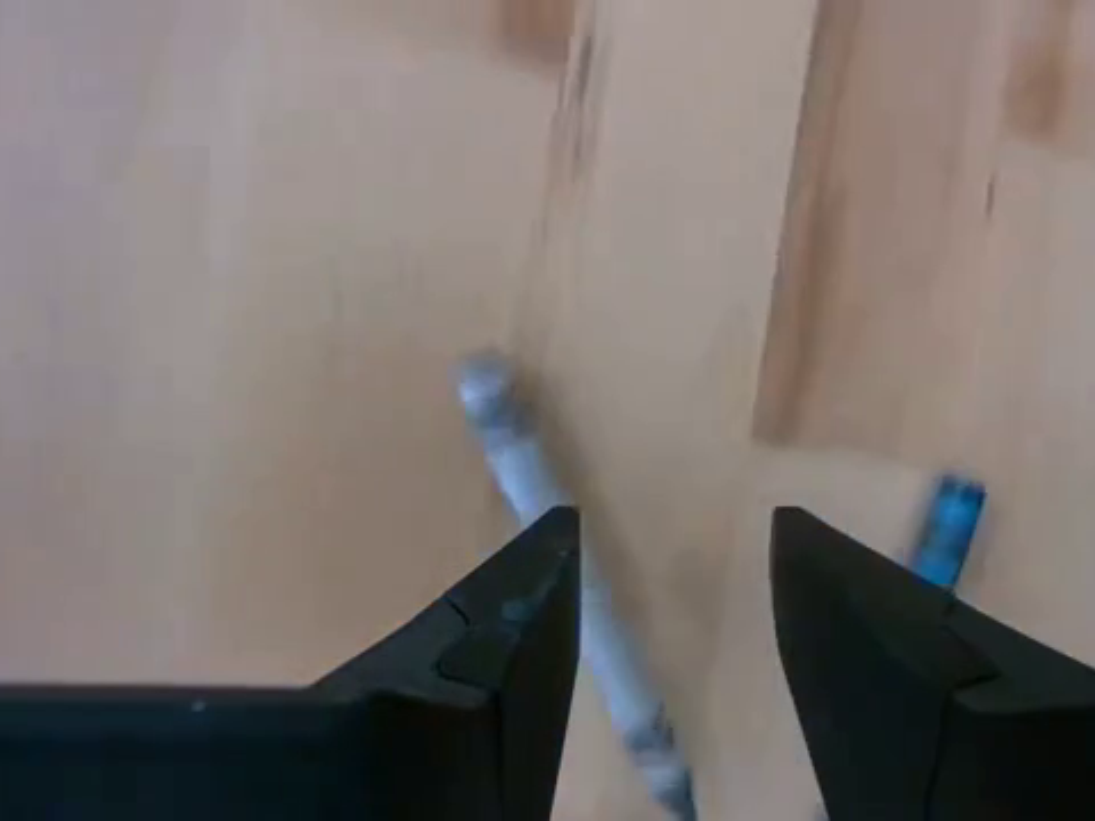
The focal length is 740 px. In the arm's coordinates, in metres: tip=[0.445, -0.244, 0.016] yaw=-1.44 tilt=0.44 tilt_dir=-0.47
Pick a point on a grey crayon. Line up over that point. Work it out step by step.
Grey crayon: at (530, 482)
Spot straight below the gripper: (643, 526)
Offset right in the picture ~ -0.020 m
Offset up in the picture ~ 0.008 m
Picture right, in the arm's axes = (cos(yaw), sin(yaw)) = (cos(-1.44), sin(-1.44)) = (0.130, -0.991)
Picture up, in the arm's axes = (-sin(yaw), cos(yaw)) = (0.991, 0.130)
Move = offset right * picture right + offset up * picture up = -0.020 * (0.130, -0.991) + 0.008 * (0.991, 0.130) = (0.005, 0.021) m
New position = tip + move = (0.445, -0.244) + (0.005, 0.021) = (0.450, -0.223) m
Distance to move = sqrt(0.005**2 + 0.021**2) = 0.022 m
Lined up to begin with (within 0.02 m)? 0.022 >= 0.02, so no
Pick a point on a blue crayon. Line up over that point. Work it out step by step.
Blue crayon: at (947, 530)
Spot straight below the gripper: (643, 526)
Offset right in the picture ~ 0.059 m
Offset up in the picture ~ -0.003 m
Picture right, in the arm's axes = (cos(yaw), sin(yaw)) = (cos(-1.44), sin(-1.44)) = (0.130, -0.991)
Picture up, in the arm's axes = (-sin(yaw), cos(yaw)) = (0.991, 0.130)
Move = offset right * picture right + offset up * picture up = 0.059 * (0.130, -0.991) + (-0.003) * (0.991, 0.130) = (0.005, -0.059) m
New position = tip + move = (0.445, -0.244) + (0.005, -0.059) = (0.450, -0.303) m
Distance to move = sqrt(0.005**2 + (-0.059)**2) = 0.059 m
Lined up to begin with (within 0.02 m)? 0.059 >= 0.02, so no
